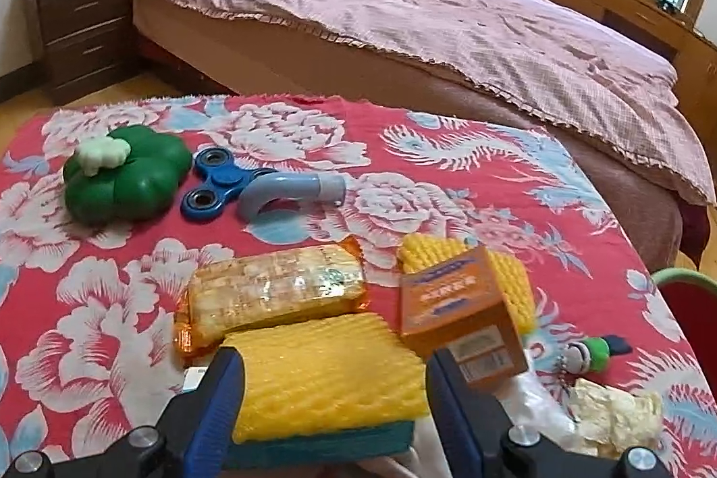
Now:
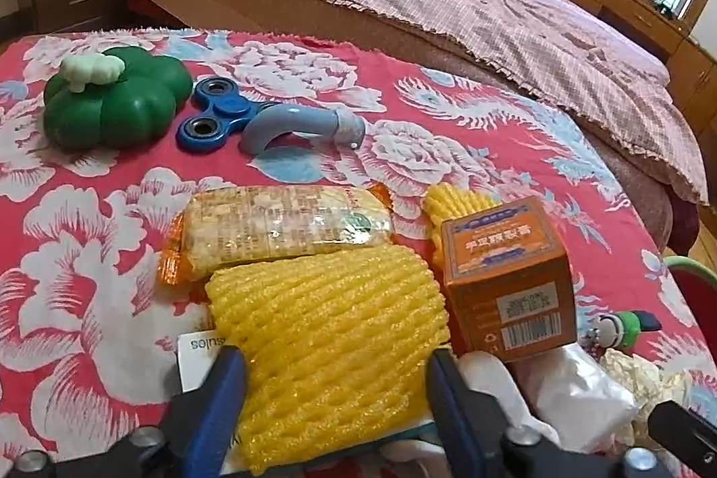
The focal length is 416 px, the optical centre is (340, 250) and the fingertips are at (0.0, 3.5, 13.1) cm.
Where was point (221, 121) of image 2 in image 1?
[218, 191]
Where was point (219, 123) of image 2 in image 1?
[216, 193]
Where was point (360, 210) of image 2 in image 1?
[334, 266]
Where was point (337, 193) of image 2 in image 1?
[314, 254]
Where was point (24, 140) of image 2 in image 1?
[50, 215]
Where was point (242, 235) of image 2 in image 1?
[239, 304]
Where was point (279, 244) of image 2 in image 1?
[270, 306]
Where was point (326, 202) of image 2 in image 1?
[304, 264]
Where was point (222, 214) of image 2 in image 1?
[219, 286]
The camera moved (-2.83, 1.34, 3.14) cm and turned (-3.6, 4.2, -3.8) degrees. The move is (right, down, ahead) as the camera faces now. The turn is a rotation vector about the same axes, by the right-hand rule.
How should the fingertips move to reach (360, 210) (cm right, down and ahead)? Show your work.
In image 1: (334, 266)
Lens distortion: small
With the camera's turn undone = (334, 266) rotated by (3.6, -4.2, 3.8) degrees = (303, 238)
Disparity in x = 303 - 360 = -57 px
Pixels from centre = 303 - 340 = -37 px
Depth = (focal length × move right - pixels from centre × move ahead) / disparity = (416 × (-2.83) - (-37) × 3.14) / (-57) = (-1177.28 - (-116.18)) / (-57) = -1061.1 / (-57) = 18.6 cm
Right of the camera = (x - centre x) × depth / focal length = (360 - 340) × 18.6 / 416 = 0.9 cm
Down from the camera = (y - centre y) × depth / focal length = (210 - 250) × 18.6 / 416 = -1.8 cm
Offset = (right, down, depth) - fingertips = (0.9, -1.8, 18.6) - (0.0, 3.5, 13.1) = (0.9, -5.3, 5.5) cm
If I closed now, would that point be between the fingertips? no
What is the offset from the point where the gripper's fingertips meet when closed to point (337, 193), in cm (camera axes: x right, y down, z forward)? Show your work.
In image 1: (314, 254)
Lens distortion: small
With the camera's turn undone = (314, 254) rotated by (3.6, -4.2, 3.8) degrees = (284, 225)
Disparity in x = 284 - 337 = -53 px
Pixels from centre = 284 - 340 = -56 px
Depth = (focal length × move right - pixels from centre × move ahead) / disparity = (416 × (-2.83) - (-56) × 3.14) / (-53) = (-1177.28 - (-175.84)) / (-53) = -1001.44 / (-53) = 18.9 cm
Right of the camera = (x - centre x) × depth / focal length = (337 - 340) × 18.9 / 416 = -0.1 cm
Down from the camera = (y - centre y) × depth / focal length = (193 - 250) × 18.9 / 416 = -2.6 cm
Offset = (right, down, depth) - fingertips = (-0.1, -2.6, 18.9) - (0.0, 3.5, 13.1) = (-0.1, -6.1, 5.8) cm
If I closed now, would that point be between the fingertips? no
